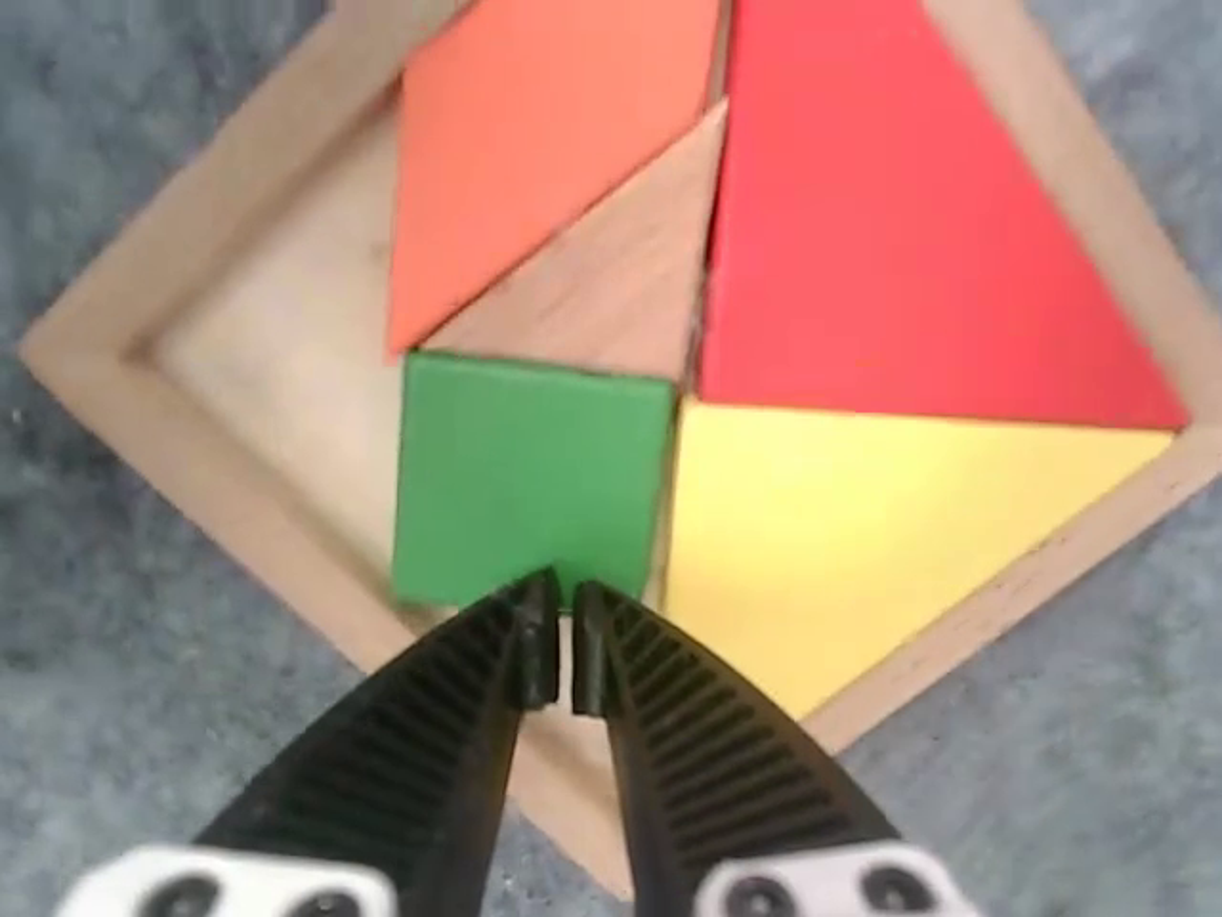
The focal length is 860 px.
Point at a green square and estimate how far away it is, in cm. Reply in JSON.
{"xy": [535, 478], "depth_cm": 11.6}
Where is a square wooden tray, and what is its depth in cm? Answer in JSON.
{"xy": [113, 363], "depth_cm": 11.2}
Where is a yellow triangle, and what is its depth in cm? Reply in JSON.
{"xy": [860, 535], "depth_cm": 12.0}
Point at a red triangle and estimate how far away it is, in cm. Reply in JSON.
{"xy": [898, 228], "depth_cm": 10.9}
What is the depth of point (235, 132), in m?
0.105
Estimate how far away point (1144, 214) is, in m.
0.112
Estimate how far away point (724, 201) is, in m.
0.107
